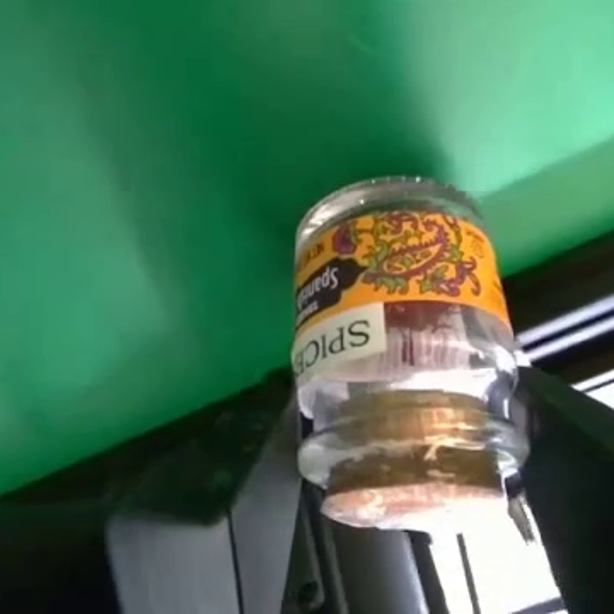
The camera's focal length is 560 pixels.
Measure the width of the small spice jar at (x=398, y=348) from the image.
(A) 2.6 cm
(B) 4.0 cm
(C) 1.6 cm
B
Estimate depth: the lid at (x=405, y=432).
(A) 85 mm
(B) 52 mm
A
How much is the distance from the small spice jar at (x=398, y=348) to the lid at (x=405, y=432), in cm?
1.3 cm
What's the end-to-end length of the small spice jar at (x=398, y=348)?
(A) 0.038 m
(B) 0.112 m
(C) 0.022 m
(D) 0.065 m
D
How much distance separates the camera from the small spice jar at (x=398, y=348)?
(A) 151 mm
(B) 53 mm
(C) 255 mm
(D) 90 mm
D
